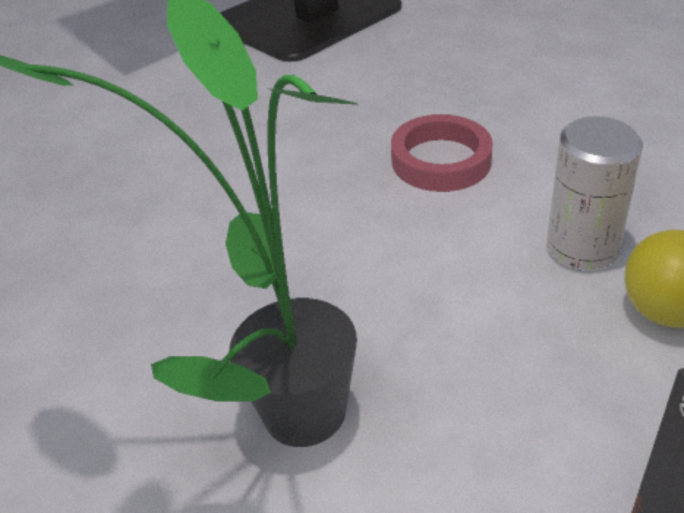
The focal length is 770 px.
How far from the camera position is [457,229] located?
2.320 ft

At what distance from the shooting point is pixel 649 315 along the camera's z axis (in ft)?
1.90

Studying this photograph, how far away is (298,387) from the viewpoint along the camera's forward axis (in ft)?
1.62

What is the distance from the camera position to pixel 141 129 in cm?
86.5

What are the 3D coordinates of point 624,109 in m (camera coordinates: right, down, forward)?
(0.320, -0.167, 0.837)

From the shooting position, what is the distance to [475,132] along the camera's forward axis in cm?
77.9

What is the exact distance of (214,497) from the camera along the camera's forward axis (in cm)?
53.0

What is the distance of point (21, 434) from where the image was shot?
58.3cm

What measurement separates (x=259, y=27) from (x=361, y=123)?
0.839 ft

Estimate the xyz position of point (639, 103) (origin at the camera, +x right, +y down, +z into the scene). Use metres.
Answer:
(0.340, -0.176, 0.844)

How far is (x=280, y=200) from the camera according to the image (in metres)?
0.76
